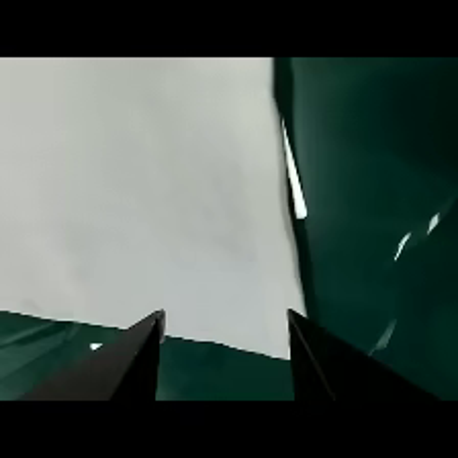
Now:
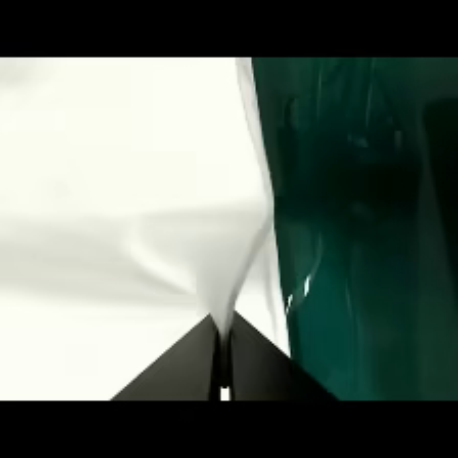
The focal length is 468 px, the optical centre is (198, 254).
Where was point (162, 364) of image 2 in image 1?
on the gripper
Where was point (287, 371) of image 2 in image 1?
on the gripper
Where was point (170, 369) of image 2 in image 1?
on the gripper
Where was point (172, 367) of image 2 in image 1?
on the gripper
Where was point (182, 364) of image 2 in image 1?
on the gripper
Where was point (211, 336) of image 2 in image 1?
on the gripper
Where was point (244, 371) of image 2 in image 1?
on the gripper
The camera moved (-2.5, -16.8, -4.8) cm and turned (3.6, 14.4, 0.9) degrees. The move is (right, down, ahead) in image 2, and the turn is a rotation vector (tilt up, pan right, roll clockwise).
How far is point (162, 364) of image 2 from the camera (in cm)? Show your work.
In image 1: it moves with the camera, so can't triangulate
Depth ≈ 12.2 cm
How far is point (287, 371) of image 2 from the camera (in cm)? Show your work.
In image 1: it moves with the camera, so can't triangulate
Depth ≈ 11.6 cm
